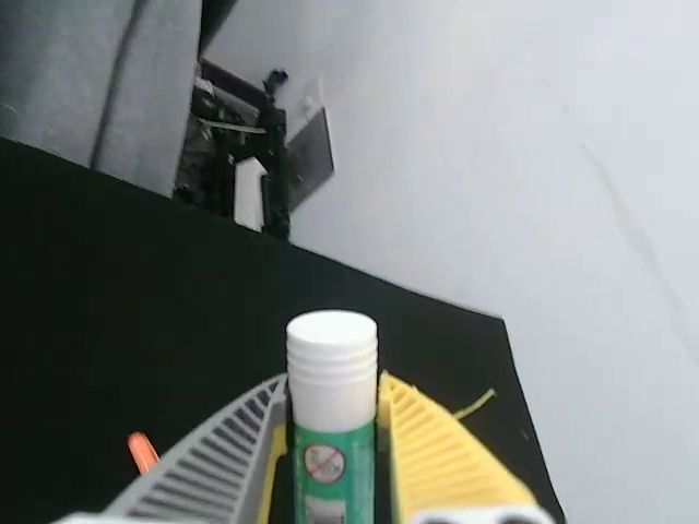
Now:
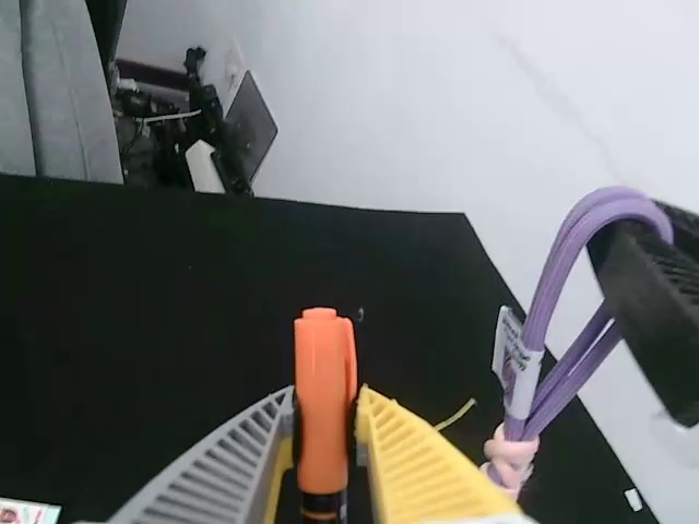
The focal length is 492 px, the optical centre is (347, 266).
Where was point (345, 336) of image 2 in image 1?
moved
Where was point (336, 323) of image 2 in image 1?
moved
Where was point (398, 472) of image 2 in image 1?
on the gripper
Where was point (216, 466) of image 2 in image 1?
on the gripper
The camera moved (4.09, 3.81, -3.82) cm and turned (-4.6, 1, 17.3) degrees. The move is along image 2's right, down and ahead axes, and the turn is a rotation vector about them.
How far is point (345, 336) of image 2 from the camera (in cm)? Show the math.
Same point in image 1: it moved, so can't triangulate
Depth by eye ≈ 13.2 cm
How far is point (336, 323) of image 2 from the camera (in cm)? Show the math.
Same point in image 1: it moved, so can't triangulate
Depth by eye ≈ 13.2 cm
